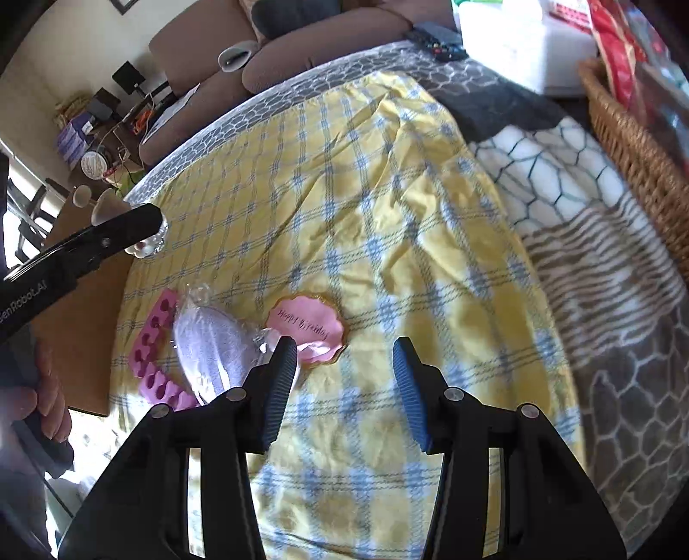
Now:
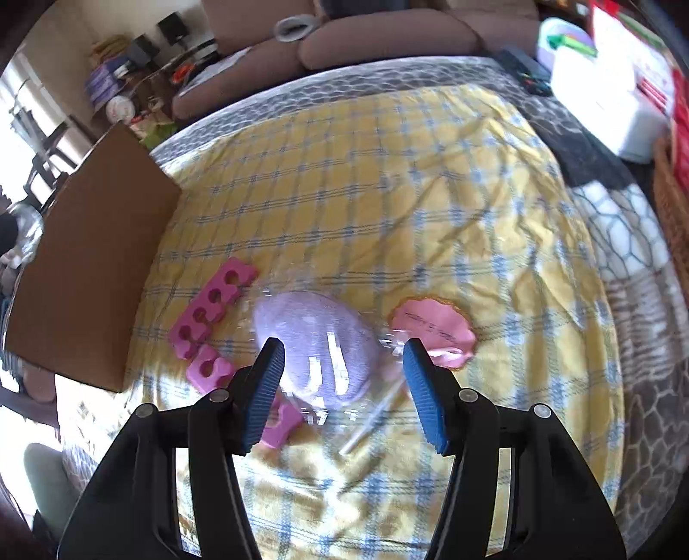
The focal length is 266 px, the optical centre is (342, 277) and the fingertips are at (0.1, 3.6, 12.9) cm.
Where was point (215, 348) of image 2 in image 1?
[158, 365]
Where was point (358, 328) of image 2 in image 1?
[236, 332]
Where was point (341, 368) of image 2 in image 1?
[223, 369]
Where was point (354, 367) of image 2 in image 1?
[232, 367]
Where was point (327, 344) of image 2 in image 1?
[214, 351]
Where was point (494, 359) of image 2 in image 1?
[367, 348]
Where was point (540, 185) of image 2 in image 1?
[427, 150]
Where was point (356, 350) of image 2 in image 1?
[234, 353]
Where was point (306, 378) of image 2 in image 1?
[203, 381]
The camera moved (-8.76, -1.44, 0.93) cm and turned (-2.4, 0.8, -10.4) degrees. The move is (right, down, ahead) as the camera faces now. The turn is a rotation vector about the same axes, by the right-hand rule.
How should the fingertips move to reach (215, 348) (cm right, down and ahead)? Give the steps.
Match in image 1: (158, 365)
Lens distortion: too large to triangulate
Depth ≈ 19.0 cm
Right of the camera ≈ -10.2 cm
Down from the camera ≈ 5.7 cm
From the fingertips = (right, down, depth) - fingertips = (-10.2, 5.7, 19.0) - (0.1, 3.6, 12.9) = (-10.3, 2.1, 6.1) cm
Between the fingers? no
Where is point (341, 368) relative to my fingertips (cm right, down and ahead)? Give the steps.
Match in image 1: (223, 369)
Lens distortion: too large to triangulate
Depth ≈ 14.5 cm
Right of the camera = (x - centre x) · depth / focal length = (341 - 342) · 14.5 / 266 = -0.1 cm
Down from the camera = (y - centre y) · depth / focal length = (368 - 277) · 14.5 / 266 = 5.0 cm
From the fingertips = (right, down, depth) - fingertips = (-0.1, 5.0, 14.5) - (0.1, 3.6, 12.9) = (-0.2, 1.4, 1.6) cm
Between the fingers? no
